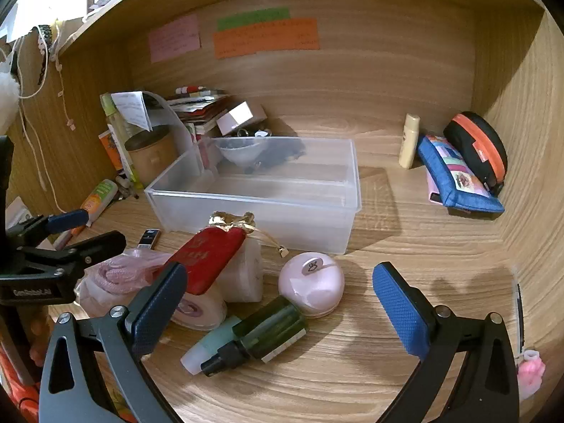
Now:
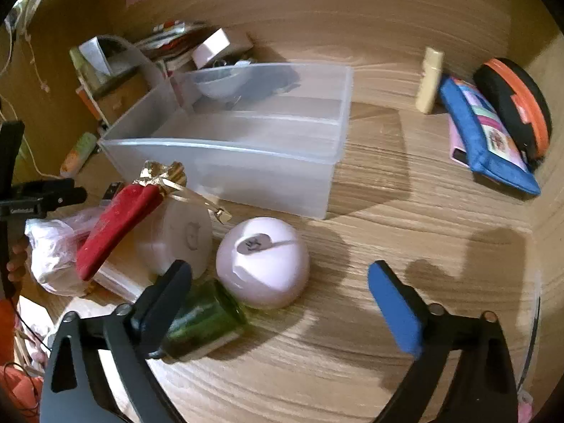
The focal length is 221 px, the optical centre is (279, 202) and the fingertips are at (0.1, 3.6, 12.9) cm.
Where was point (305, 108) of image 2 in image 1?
[315, 173]
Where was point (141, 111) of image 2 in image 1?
[178, 168]
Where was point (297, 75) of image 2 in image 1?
[303, 145]
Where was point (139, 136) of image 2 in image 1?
[179, 189]
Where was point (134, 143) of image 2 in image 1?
[180, 195]
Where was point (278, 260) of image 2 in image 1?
[328, 277]
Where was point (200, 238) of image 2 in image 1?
[258, 271]
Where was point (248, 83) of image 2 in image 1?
[266, 152]
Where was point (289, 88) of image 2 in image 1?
[297, 156]
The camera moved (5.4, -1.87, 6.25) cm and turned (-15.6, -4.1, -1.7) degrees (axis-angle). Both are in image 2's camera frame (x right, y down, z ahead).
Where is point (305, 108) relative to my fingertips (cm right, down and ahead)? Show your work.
Match in image 1: (315, 173)
Lens distortion: small
Corrected for the turn = (315, 173) rotated by (15.6, 4.1, 1.7) degrees = (337, 108)
Shift in x = 337 - 305 = 32 px
Pixels from centre = 337 - 279 = 58 px
Depth = (focal length * move right - pixels from centre * move ahead) / shift = (221 * 5.4 - 58 * 6.25) / 32 = (1193.4 - 362.5) / 32 = 830.9 / 32 = 26.0 cm
Right of the camera: about 3.2 cm
Down from the camera: about -11.8 cm
Offset = (right, down, depth) - fingertips = (3.2, -11.8, 26.0) - (0.1, 3.6, 12.9) = (3.1, -15.4, 13.1) cm
Would the fingertips close on that exact spot? no
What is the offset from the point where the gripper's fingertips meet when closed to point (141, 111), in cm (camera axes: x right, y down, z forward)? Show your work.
Match in image 1: (178, 168)
Lens distortion: too large to triangulate
Estimated depth: about 22.8 cm
Right of the camera: about -18.0 cm
Down from the camera: about -11.8 cm
Offset = (right, down, depth) - fingertips = (-18.0, -11.8, 22.8) - (0.1, 3.6, 12.9) = (-18.1, -15.4, 9.9) cm
Would the fingertips close on that exact spot? no
